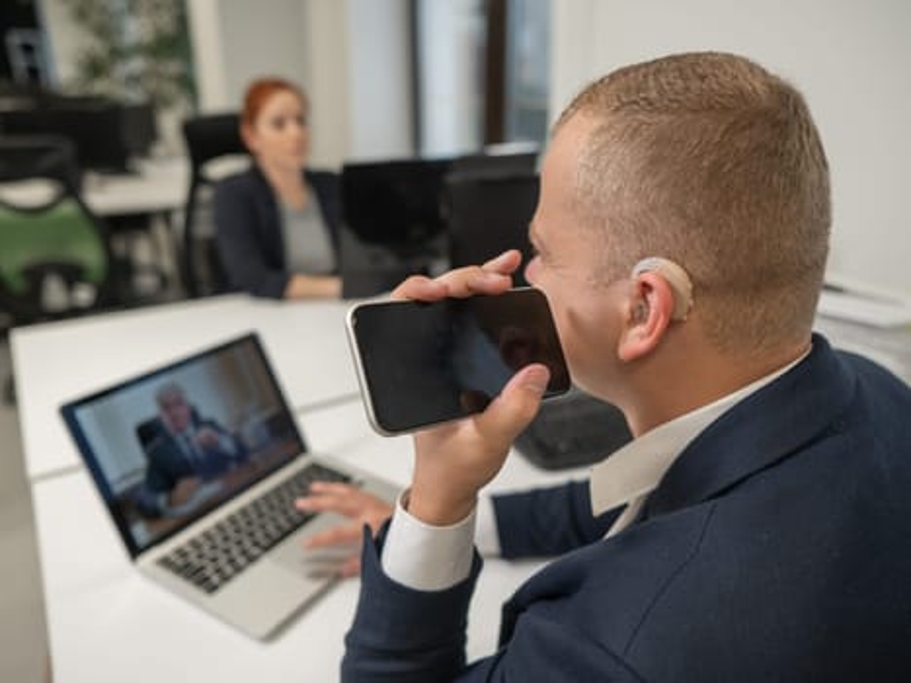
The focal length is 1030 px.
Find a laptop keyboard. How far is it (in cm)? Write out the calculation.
Pixel: (246, 533)
Edge pixels: (182, 576), (336, 471)
Size in pixels = √((336 − 182)² + (576 − 471)²) = 186 px
True size ≈ 18.4 cm
Distance from the camera = focal length × true size / size in pixels = 1030 × 18.4 / 186 = 101.9 cm
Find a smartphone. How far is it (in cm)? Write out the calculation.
Pixel: (449, 356)
Edge pixels: (357, 373), (556, 334)
Size in pixels = √((556 − 357)² + (373 − 334)²) = 203 px
True size ≈ 14.7 cm
Distance from the camera = focal length × true size / size in pixels = 1030 × 14.7 / 203 = 74.6 cm
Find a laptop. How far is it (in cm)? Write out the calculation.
Pixel: (213, 482)
Edge pixels: (135, 377), (303, 607)
Size in pixels = √((303 − 135)² + (607 − 377)²) = 285 px
True size ≈ 28.4 cm
Distance from the camera = focal length × true size / size in pixels = 1030 × 28.4 / 285 = 102.6 cm
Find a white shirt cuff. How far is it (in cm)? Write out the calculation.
Pixel: (428, 551)
Edge pixels: (383, 547), (471, 557)
Size in pixels = √((471 − 383)² + (557 − 547)²) = 89 px
True size ≈ 6.6 cm
Distance from the camera = focal length × true size / size in pixels = 1030 × 6.6 / 89 = 76.4 cm
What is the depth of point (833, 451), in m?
0.668
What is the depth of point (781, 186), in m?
0.678
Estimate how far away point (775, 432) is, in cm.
67.7
